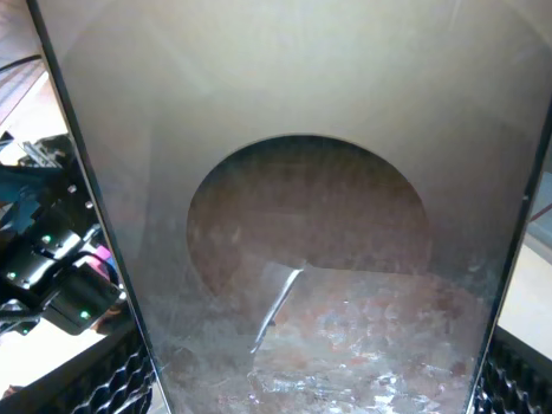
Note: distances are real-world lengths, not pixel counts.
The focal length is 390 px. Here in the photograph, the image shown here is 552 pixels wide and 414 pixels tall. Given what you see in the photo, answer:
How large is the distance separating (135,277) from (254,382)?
0.040 metres

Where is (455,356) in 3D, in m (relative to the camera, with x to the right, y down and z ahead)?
(0.043, 0.036, 0.088)

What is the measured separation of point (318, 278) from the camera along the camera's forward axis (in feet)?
0.282

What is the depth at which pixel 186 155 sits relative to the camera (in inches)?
3.12

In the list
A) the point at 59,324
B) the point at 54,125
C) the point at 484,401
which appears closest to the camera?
the point at 484,401

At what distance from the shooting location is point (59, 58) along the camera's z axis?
74 millimetres

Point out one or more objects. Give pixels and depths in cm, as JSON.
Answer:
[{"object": "phone", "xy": [313, 170], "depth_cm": 7.8}]

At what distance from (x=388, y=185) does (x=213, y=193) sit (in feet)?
0.119

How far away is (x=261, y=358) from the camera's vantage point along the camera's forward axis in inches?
3.78

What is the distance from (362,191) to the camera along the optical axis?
7.8 cm

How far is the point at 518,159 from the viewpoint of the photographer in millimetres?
71

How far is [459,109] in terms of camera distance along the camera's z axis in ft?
0.228

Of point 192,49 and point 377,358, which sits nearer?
point 192,49

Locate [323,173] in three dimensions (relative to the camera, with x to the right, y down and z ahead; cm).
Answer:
(1.0, -0.7, 7.8)

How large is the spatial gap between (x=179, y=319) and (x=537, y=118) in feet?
0.289

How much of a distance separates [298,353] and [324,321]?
12 millimetres

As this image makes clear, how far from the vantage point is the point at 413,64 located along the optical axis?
0.222ft

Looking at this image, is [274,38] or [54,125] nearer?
[274,38]
